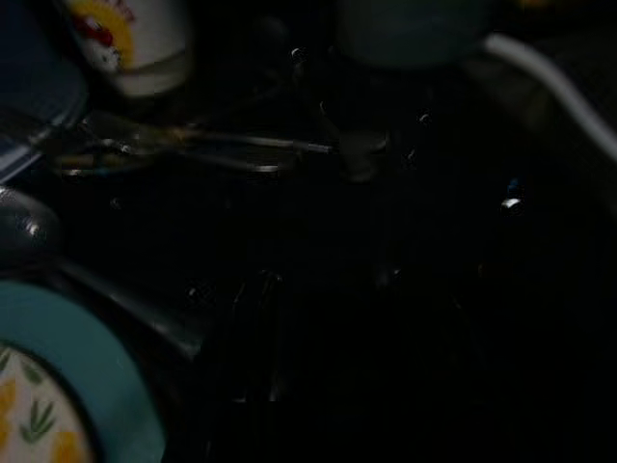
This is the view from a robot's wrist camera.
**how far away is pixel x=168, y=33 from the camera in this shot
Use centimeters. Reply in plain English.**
It's roughly 25.5 cm from the lens.

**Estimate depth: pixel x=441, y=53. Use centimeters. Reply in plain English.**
26.7 cm.

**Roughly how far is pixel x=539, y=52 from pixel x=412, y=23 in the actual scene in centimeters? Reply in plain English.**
It comes to 11.1 cm.

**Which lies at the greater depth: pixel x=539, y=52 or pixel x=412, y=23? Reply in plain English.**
Pixel x=539, y=52 is further.

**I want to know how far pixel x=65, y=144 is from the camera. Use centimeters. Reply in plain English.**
22.5 cm, roughly.

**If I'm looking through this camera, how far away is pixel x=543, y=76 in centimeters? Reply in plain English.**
About 29.0 cm.

